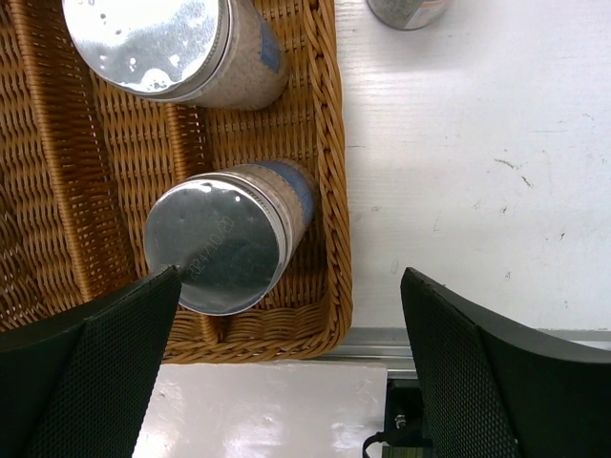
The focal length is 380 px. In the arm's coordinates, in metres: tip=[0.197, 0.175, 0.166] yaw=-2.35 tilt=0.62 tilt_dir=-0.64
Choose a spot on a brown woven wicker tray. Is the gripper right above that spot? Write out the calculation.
Brown woven wicker tray: at (92, 153)
Spot straight below the gripper: (291, 271)
Offset right in the picture ≈ -0.168 m
Offset up in the picture ≈ 0.039 m
Picture right, in the arm's axes = (cos(yaw), sin(yaw)) = (cos(-2.35), sin(-2.35)) = (-0.703, -0.711)
Picture up, in the arm's axes = (-sin(yaw), cos(yaw)) = (0.711, -0.703)
Move = offset right · picture right + offset up · picture up = -0.168 · (-0.703, -0.711) + 0.039 · (0.711, -0.703) = (0.146, 0.092) m
New position = tip + move = (0.197, 0.175) + (0.146, 0.092) = (0.343, 0.267) m
Length of the move = √(0.146² + 0.092²) = 0.173 m
Lined up (within 0.02 m)? 0.173 ≥ 0.02, so no
